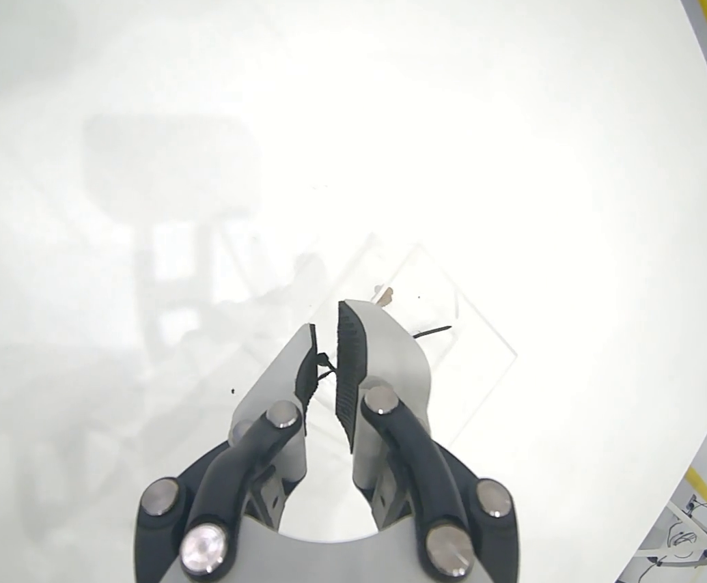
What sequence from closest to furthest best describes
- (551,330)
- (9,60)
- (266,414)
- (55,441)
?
(266,414)
(9,60)
(55,441)
(551,330)

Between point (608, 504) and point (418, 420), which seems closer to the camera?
point (418, 420)

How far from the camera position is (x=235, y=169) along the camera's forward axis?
15.5 centimetres

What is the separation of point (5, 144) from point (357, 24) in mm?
166

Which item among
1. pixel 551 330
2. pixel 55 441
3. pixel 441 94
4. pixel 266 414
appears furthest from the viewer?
pixel 551 330

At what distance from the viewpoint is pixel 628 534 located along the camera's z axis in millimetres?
418

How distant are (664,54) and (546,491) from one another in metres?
0.415

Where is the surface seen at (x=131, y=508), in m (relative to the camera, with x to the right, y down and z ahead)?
(-0.111, 0.109, 0.159)

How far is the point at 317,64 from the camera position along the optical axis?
6.43 inches

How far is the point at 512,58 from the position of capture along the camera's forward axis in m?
0.212

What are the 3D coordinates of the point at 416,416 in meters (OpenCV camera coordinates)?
(0.016, 0.033, 0.090)

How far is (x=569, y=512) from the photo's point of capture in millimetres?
336

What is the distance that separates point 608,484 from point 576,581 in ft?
0.439

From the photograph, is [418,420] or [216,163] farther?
[216,163]

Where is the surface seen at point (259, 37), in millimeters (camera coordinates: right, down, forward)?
(-44, -117, 150)

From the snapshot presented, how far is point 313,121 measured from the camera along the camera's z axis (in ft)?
0.547

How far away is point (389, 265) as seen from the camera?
19.8 cm

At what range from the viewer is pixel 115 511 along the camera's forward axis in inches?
6.14

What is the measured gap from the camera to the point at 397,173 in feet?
0.627

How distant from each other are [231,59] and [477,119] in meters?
0.145

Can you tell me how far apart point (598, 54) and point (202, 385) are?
35.6 centimetres

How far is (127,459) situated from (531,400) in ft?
0.927

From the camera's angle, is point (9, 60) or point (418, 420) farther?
point (9, 60)
